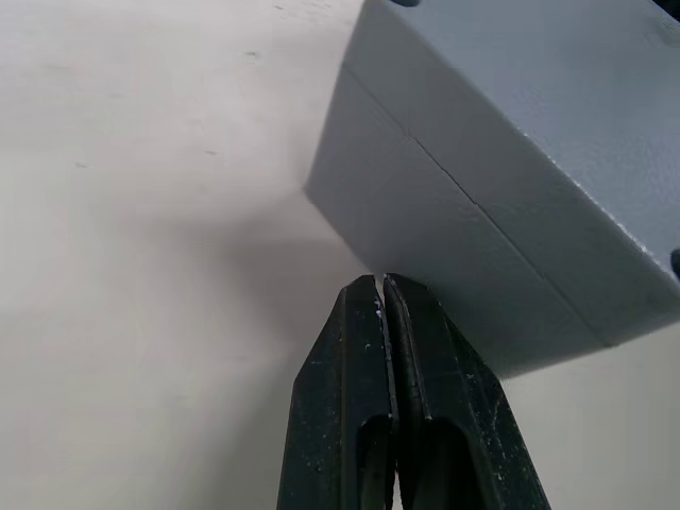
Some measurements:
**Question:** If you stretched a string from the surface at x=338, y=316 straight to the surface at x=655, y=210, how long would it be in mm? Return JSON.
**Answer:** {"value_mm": 52}

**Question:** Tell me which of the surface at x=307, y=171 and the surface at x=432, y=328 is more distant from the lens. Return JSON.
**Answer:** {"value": "surface at x=307, y=171"}

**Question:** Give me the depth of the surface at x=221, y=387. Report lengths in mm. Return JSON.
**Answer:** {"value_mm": 83}

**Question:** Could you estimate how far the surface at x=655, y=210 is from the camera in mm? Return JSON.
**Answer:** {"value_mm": 60}

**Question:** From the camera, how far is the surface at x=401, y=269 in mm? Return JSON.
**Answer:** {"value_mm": 94}

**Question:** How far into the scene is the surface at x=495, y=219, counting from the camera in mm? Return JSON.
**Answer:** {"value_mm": 68}

